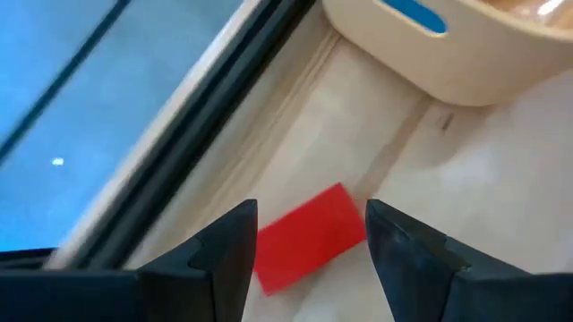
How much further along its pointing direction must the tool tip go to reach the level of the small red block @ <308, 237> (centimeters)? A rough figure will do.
3
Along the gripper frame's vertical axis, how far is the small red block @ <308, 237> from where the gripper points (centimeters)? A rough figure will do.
down 3
